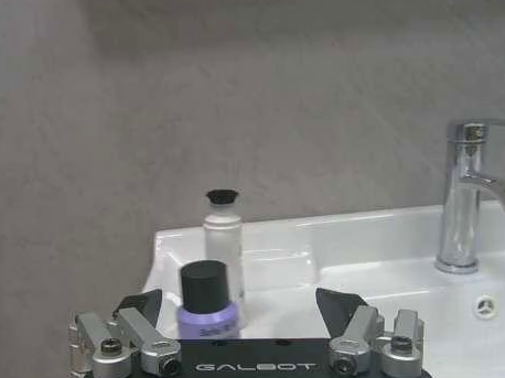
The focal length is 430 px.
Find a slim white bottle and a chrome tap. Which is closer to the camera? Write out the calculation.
Slim white bottle: at (223, 238), depth ~ 42.8 cm
Chrome tap: at (465, 196), depth ~ 51.0 cm
Compare the depths: 42.8 < 51.0
Answer: slim white bottle
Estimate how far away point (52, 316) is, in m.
0.64
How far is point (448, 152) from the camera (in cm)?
51.2
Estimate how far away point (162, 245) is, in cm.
57.8
